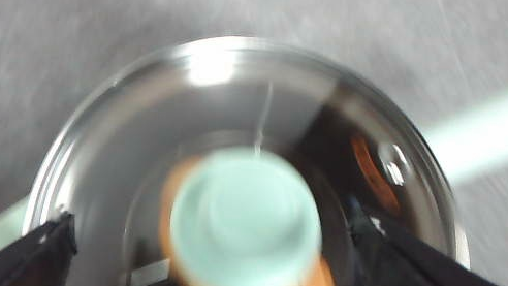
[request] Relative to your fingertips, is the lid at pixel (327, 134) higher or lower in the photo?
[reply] higher
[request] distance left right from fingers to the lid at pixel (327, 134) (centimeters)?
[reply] right 4.7
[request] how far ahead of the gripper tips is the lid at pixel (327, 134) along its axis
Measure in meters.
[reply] 0.078
